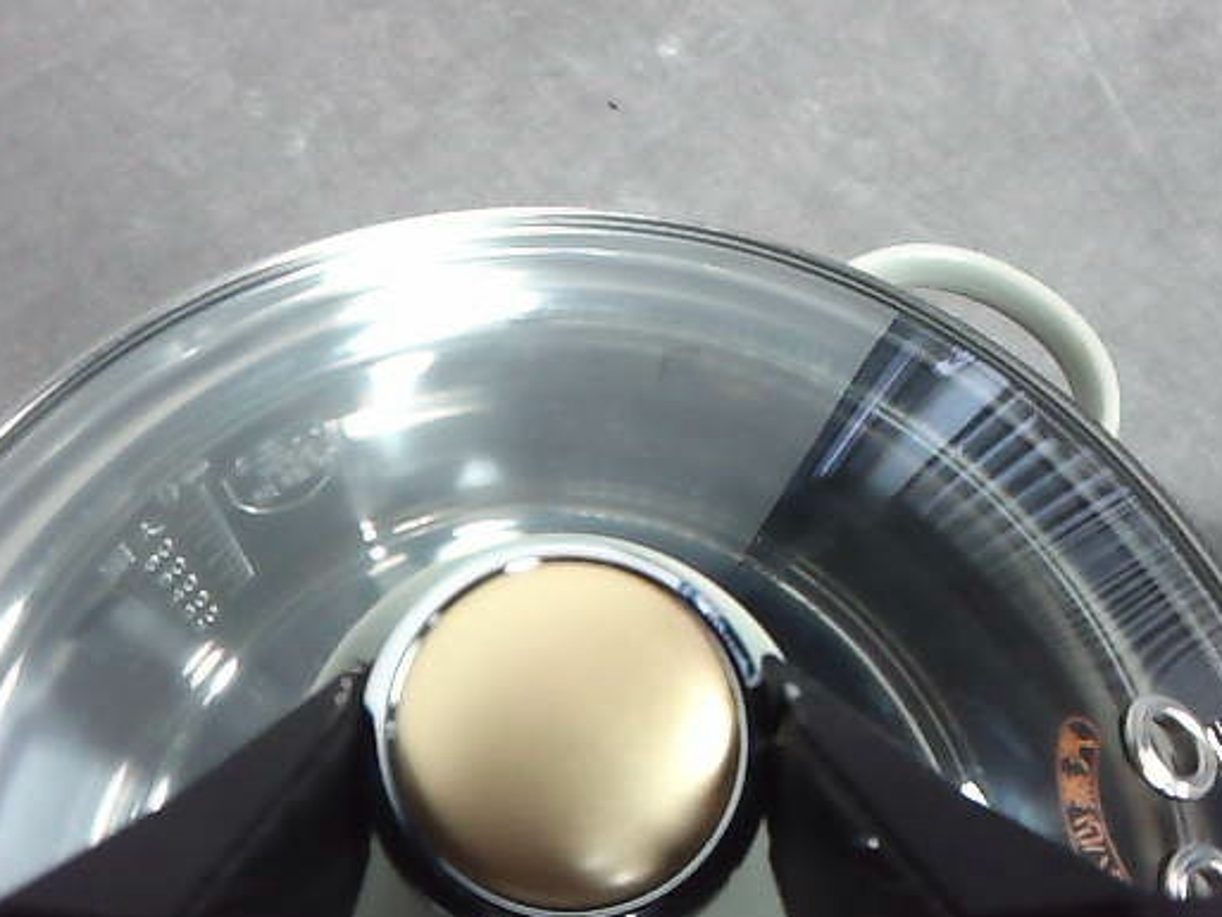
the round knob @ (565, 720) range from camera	109 millimetres
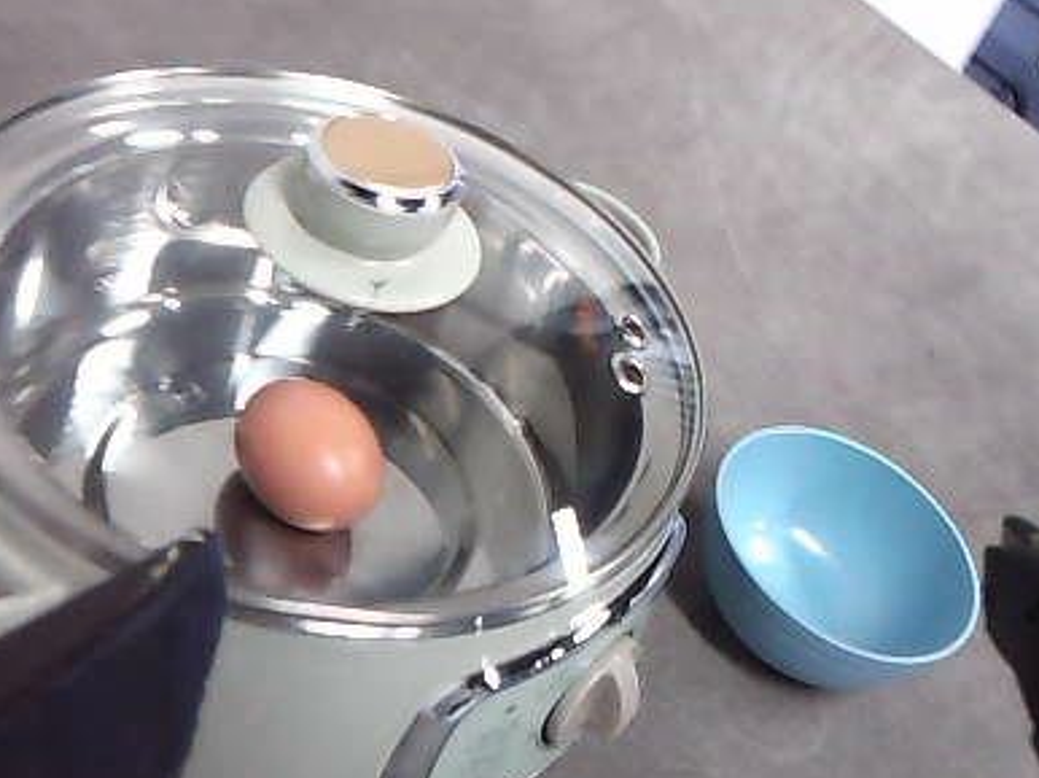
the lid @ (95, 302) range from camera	403 millimetres
